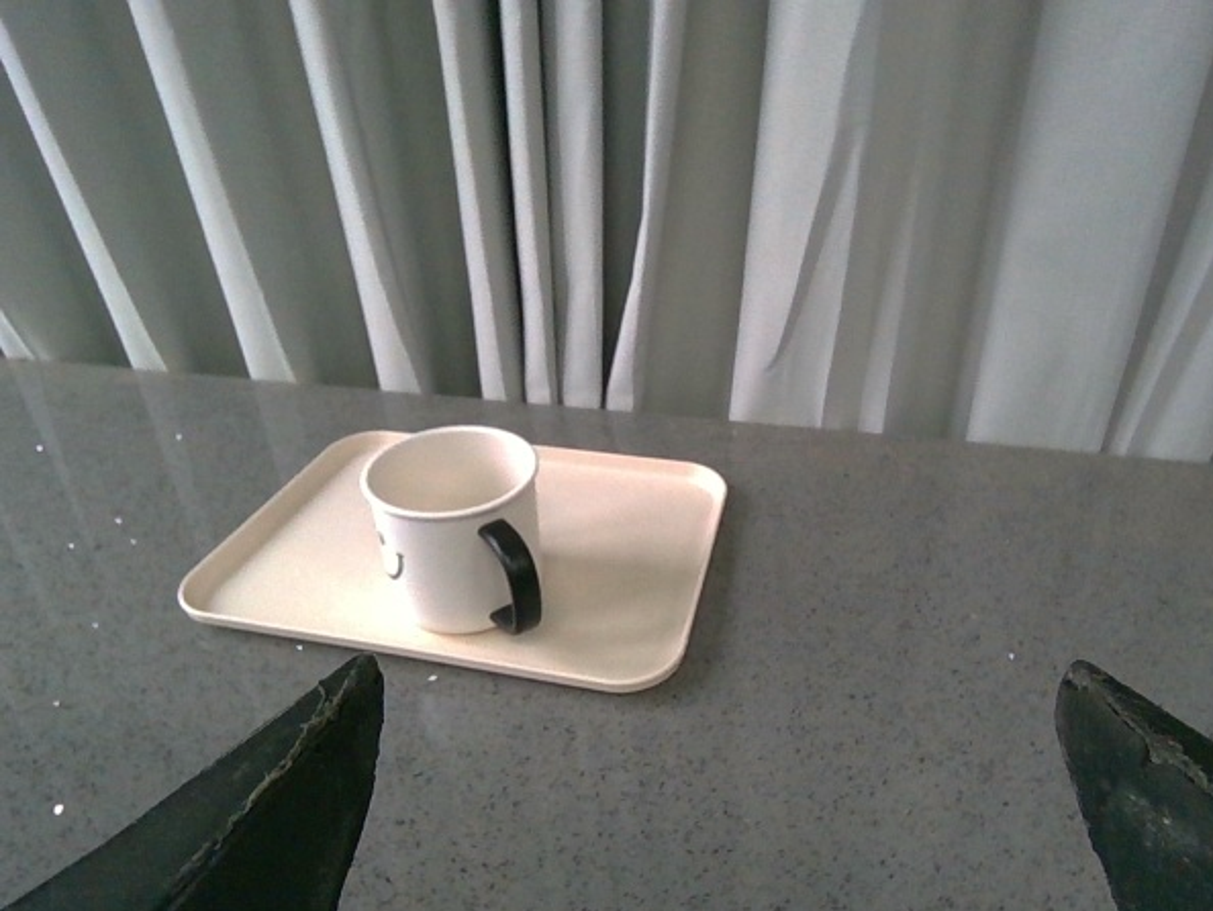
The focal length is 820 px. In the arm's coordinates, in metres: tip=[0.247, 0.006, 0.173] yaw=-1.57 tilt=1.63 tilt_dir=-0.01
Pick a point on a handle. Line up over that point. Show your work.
Handle: pixel (515, 617)
Spot straight below the gripper: below the image
Offset right in the image: about -0.082 m
Offset up in the image: about 0.268 m
Image right, in the arm's axes = (cos(yaw), sin(yaw)) = (cos(-1.57), sin(-1.57)) = (0.001, -1.000)
Image up, in the arm's axes = (-sin(yaw), cos(yaw)) = (1.000, 0.001)
Move = offset right * image right + offset up * image up = -0.082 * (0.001, -1.000) + 0.268 * (1.000, 0.001) = (0.268, 0.082) m
Target = tip + move = (0.247, 0.006) + (0.268, 0.082) = (0.515, 0.088) m
Length of the move = sqrt(0.268^2 + 0.082^2) = 0.280 m
Lined up to begin with (within 0.02 m)? 0.280 >= 0.02, so no
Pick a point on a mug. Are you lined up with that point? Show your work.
Mug: pixel (452, 491)
Spot straight below the gripper: below the image
Offset right in the image: about -0.130 m
Offset up in the image: about 0.355 m
Image right, in the arm's axes = (cos(yaw), sin(yaw)) = (cos(-1.57), sin(-1.57)) = (0.001, -1.000)
Image up, in the arm's axes = (-sin(yaw), cos(yaw)) = (1.000, 0.001)
Move = offset right * image right + offset up * image up = -0.130 * (0.001, -1.000) + 0.355 * (1.000, 0.001) = (0.355, 0.130) m
Target = tip + move = (0.247, 0.006) + (0.355, 0.130) = (0.602, 0.136) m
Length of the move = sqrt(0.355^2 + 0.130^2) = 0.378 m
Lined up (within 0.02 m)? 0.378 >= 0.02, so no
